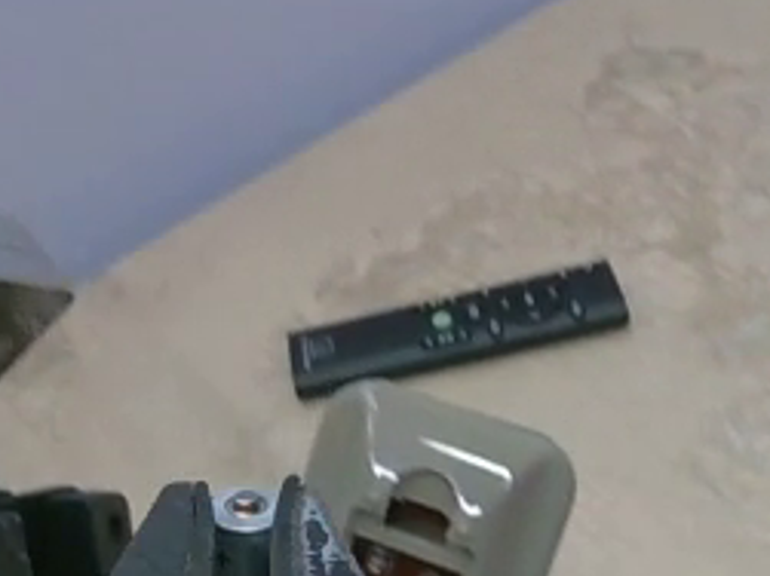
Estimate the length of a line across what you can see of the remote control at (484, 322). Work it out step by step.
True size ≈ 14.9 cm
Edge pixels: (293, 367), (622, 291)
Size in pixels = √((622 − 293)² + (367 − 291)²) = 338 px
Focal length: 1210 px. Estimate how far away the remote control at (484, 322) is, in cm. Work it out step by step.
Depth = focal length × true size ÷ size in pixels = 1210 × 14.9 ÷ 338 = 53.3 cm
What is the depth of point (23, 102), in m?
0.624
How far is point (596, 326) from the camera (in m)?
0.527
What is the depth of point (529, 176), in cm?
62.1
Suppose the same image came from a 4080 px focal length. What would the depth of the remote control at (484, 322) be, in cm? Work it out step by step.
Depth = focal length × true size ÷ size in pixels = 4080 × 14.9 ÷ 338 = 179.9 cm
